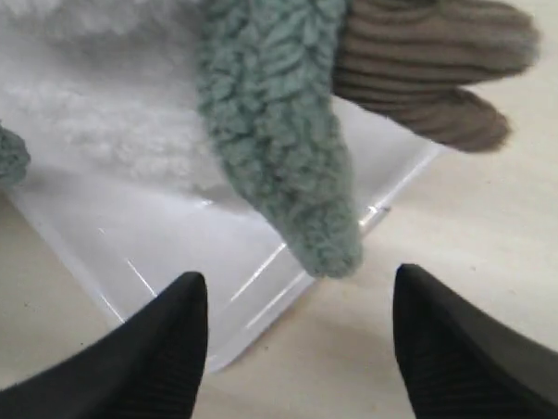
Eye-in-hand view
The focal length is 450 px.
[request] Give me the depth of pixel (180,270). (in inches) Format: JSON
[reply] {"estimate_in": 8.9}
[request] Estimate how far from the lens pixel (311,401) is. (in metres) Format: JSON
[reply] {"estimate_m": 0.214}
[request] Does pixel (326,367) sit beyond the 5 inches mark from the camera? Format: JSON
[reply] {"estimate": true}
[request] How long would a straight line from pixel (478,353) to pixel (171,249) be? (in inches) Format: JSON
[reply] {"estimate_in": 6.9}
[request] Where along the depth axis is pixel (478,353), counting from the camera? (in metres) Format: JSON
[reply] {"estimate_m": 0.074}
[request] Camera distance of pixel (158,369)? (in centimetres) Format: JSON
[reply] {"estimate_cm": 8.2}
